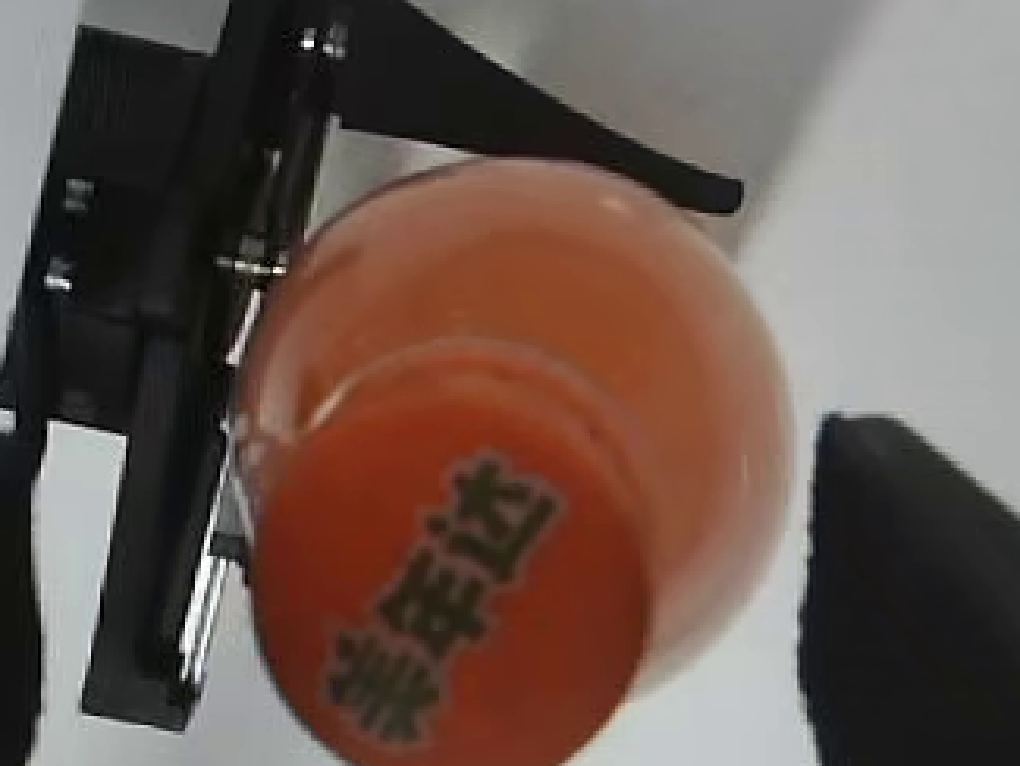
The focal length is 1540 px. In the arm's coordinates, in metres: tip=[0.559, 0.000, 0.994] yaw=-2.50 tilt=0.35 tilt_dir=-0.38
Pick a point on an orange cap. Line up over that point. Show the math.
Orange cap: pixel (450, 579)
Spot straight below the gripper: (426, 543)
Error right in the image ≈ 0.004 m
Error up in the image ≈ 0.002 m
Image right, in the arm's axes = (cos(yaw), sin(yaw)) = (cos(-2.50), sin(-2.50)) = (-0.801, -0.598)
Image up, in the arm's axes = (-sin(yaw), cos(yaw)) = (0.598, -0.801)
Move = error right × image right + error up × image up = 0.004 × (-0.801, -0.598) + 0.002 × (0.598, -0.801) = (-0.002, -0.004) m
Goal = tip + move = (0.559, 0.000) + (-0.002, -0.004) = (0.557, -0.004) m
Length of the move = √((-0.002)² + (-0.004)²) = 0.004 m
Lined up before moving (within 0.02 m)? 0.004 < 0.02, so yes
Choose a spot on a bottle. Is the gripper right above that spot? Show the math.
Bottle: pixel (513, 397)
Spot straight below the gripper: (426, 543)
Error right in the image ≈ 0.007 m
Error up in the image ≈ 0.013 m
Image right, in the arm's axes = (cos(yaw), sin(yaw)) = (cos(-2.50), sin(-2.50)) = (-0.801, -0.598)
Image up, in the arm's axes = (-sin(yaw), cos(yaw)) = (0.598, -0.801)
Move = error right × image right + error up × image up = 0.007 × (-0.801, -0.598) + 0.013 × (0.598, -0.801) = (0.002, -0.015) m
Goal = tip + move = (0.559, 0.000) + (0.002, -0.015) = (0.561, -0.015) m
Length of the move = √(0.002² + (-0.015)²) = 0.015 m
Lined up (within 0.02 m)? 0.015 < 0.02, so yes
